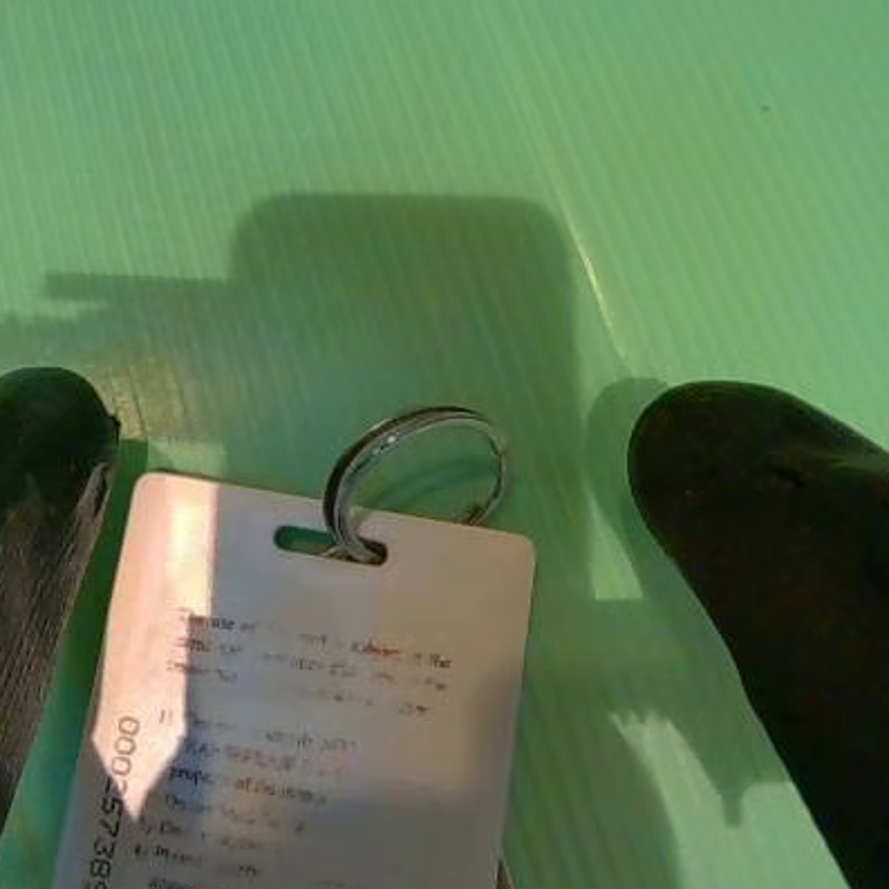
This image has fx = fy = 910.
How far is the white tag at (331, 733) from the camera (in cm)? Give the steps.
Real size ≈ 4.5 cm
Edge pixels: (96, 692), (509, 764)
Apparent size = sqrt((509 - 96)^2 + (764 - 692)^2) = 419 px
Depth = focal length * real size / apparent size = 910 * 4.5 / 419 = 9.8 cm
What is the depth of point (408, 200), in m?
0.128
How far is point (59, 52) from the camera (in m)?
0.133
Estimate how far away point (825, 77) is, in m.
0.135
